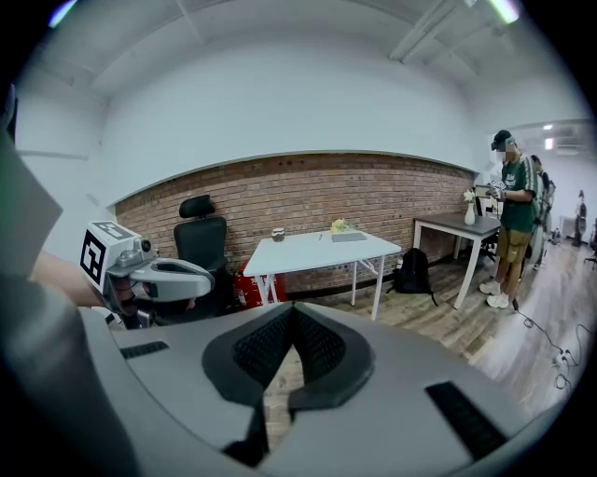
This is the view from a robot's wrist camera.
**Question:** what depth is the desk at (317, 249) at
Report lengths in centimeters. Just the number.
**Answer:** 79.7

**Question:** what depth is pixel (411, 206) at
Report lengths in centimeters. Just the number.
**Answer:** 133.8

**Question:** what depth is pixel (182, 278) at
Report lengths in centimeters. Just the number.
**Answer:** 13.7

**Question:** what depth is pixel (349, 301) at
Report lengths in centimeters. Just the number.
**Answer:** 134.2

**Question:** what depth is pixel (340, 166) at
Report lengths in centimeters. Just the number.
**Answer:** 120.4

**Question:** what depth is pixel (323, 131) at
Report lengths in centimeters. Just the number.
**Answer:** 100.5

